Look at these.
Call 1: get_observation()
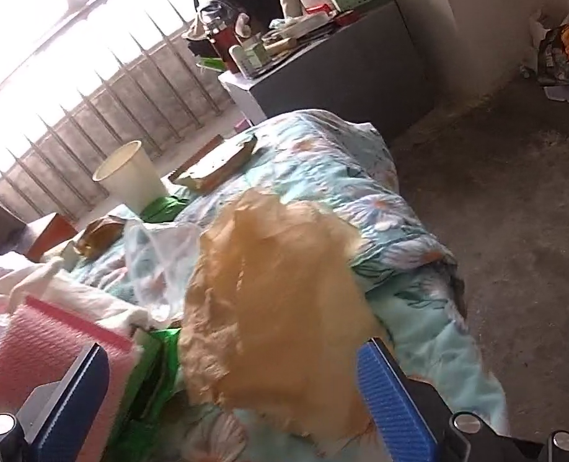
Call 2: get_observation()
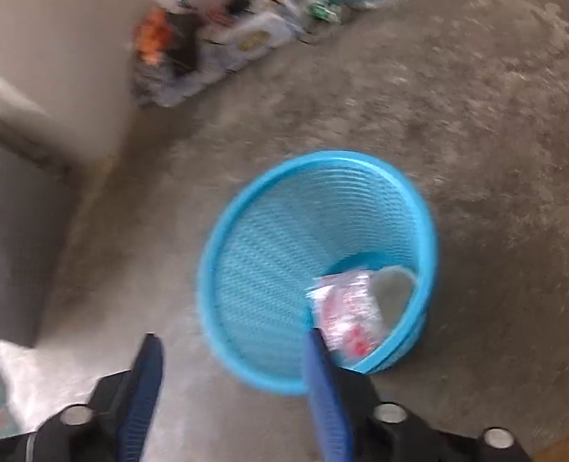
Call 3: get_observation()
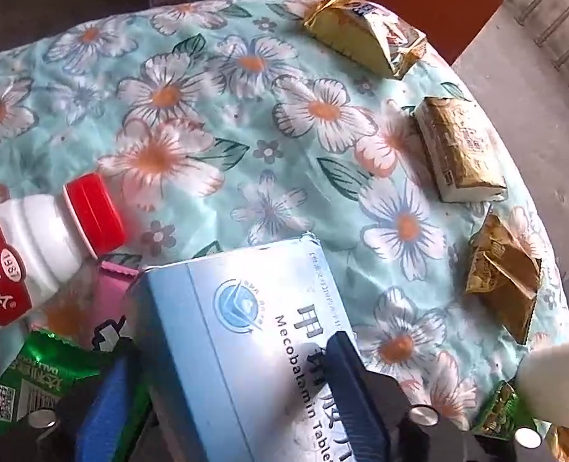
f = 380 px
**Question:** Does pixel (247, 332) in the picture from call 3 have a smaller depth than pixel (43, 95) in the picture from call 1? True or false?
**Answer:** true

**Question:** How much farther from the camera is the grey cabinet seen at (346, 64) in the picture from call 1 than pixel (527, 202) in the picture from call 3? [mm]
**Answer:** 737 mm

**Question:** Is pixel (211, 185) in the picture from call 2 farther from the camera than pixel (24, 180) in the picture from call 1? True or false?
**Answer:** false

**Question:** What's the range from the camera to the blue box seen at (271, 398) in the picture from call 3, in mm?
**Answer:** 107 mm

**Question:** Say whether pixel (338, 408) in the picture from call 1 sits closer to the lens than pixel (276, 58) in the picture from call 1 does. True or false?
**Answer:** true

